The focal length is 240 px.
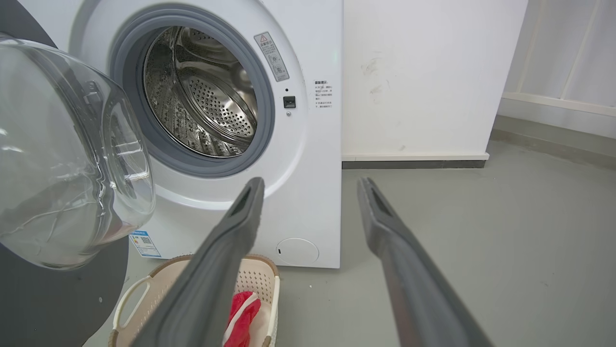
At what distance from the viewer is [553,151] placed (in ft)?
3.74

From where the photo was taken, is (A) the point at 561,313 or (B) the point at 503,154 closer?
(A) the point at 561,313

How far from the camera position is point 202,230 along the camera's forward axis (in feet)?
2.07

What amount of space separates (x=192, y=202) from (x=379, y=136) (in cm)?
80.7

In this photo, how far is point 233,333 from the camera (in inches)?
18.43

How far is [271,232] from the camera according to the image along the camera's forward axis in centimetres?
60.6

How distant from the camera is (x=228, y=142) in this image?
0.88 metres

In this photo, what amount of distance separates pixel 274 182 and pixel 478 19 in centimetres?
89.7

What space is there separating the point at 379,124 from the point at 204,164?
2.484ft

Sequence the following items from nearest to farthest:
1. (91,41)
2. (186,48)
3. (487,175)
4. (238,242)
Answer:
(238,242), (91,41), (186,48), (487,175)

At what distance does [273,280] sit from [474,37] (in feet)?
3.35

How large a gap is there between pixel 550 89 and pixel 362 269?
141.7 centimetres

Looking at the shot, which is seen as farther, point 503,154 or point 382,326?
point 503,154

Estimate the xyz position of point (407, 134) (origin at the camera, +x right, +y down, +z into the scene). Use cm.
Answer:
(44.5, -16.5, 104.5)

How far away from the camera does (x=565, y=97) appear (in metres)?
1.19

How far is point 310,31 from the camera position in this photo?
370mm

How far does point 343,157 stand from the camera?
1137 mm

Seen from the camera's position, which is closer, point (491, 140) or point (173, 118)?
point (173, 118)

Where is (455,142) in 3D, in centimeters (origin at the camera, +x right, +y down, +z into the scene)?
(65.5, -12.7, 104.4)

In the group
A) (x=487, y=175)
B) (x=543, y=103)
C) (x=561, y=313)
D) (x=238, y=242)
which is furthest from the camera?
(x=543, y=103)

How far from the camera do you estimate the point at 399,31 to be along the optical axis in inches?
33.47

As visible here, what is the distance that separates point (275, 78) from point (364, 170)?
2.619 feet

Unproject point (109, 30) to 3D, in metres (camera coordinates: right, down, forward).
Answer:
(-0.360, -0.259, 0.423)
